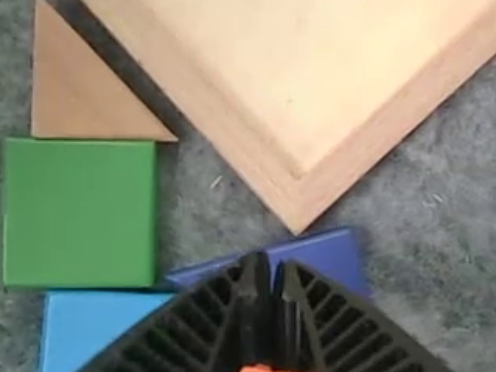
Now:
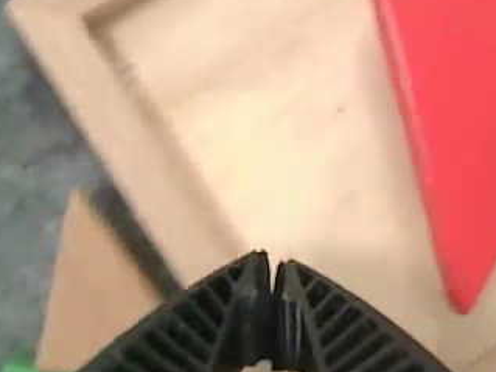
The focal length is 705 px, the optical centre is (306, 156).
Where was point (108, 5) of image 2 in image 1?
out of view
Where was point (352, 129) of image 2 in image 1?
out of view
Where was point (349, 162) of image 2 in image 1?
out of view
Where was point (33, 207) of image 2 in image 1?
[10, 25]
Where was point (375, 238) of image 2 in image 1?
[287, 18]
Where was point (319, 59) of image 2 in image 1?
out of view
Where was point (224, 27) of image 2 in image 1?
out of view
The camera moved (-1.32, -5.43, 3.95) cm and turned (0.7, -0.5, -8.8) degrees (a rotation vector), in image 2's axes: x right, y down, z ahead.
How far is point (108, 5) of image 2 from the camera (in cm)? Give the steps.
Same point in image 1: out of view, so can't triangulate
Depth ≈ 14.6 cm
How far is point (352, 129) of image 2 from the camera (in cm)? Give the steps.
Same point in image 1: out of view, so can't triangulate
Depth ≈ 15.7 cm
